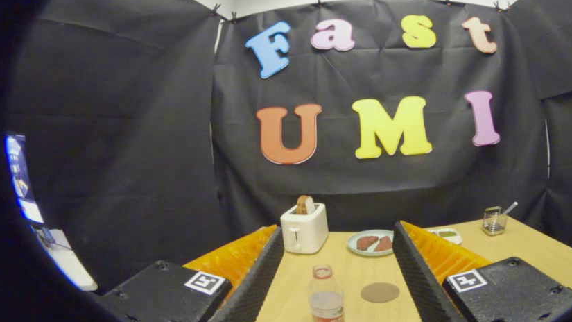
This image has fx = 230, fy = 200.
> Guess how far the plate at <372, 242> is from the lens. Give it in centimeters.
roughly 65.2 cm
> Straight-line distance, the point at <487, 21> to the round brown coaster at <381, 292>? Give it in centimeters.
roughly 149.6 cm
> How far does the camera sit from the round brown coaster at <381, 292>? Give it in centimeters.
roughly 39.7 cm
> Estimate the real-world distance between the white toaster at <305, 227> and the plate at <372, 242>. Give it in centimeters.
roughly 22.4 cm
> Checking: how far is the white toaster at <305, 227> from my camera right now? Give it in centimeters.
roughly 67.5 cm
